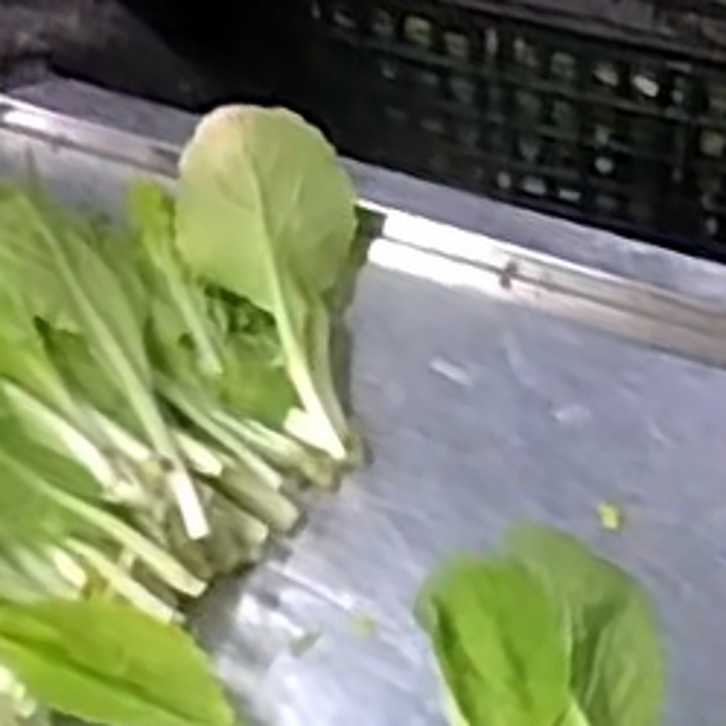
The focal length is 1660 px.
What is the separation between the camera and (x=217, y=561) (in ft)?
1.979

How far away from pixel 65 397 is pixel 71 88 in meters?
0.162

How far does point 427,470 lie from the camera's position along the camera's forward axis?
62.0 centimetres

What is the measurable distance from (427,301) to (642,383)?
9.1 centimetres

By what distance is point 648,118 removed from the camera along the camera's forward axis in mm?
929

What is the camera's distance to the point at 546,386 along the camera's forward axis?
2.058ft

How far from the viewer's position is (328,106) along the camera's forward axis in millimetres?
1019

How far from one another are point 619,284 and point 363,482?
0.404 ft

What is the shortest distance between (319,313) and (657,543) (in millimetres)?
154

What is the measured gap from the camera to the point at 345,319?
65.5 centimetres

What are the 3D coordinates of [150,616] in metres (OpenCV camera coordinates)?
(-0.068, 0.082, 0.554)

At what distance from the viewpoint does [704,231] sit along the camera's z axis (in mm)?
1002

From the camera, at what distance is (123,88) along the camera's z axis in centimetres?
70.4

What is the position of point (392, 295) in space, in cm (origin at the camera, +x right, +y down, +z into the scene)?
(1.2, -2.7, 65.9)

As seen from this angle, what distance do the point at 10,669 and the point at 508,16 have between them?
0.490 m

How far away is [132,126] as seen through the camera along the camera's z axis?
687mm

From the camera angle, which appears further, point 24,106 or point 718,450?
point 24,106

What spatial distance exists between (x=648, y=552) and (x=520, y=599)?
0.051 metres

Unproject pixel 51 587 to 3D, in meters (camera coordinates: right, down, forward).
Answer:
(-0.100, 0.072, 0.555)
